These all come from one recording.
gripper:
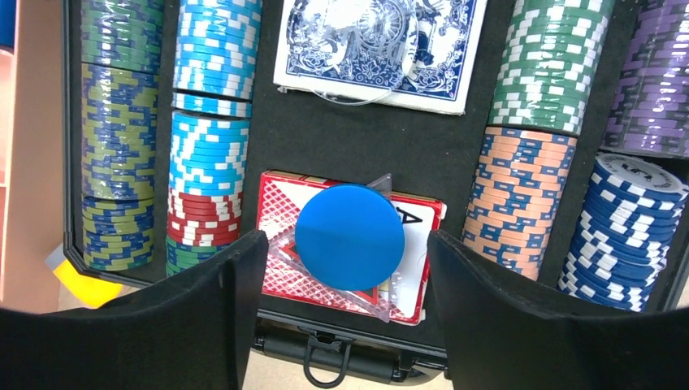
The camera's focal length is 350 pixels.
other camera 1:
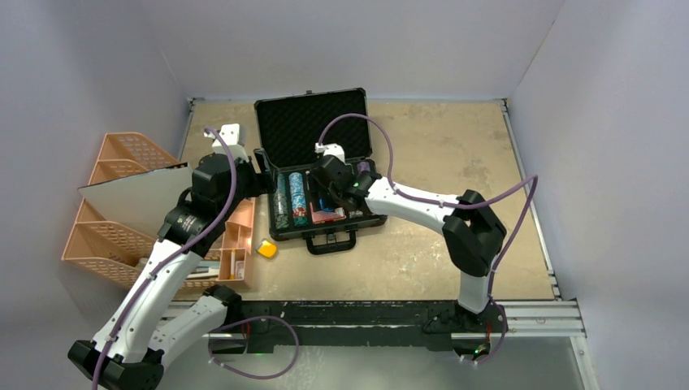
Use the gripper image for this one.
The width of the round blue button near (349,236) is 0.05 meters.
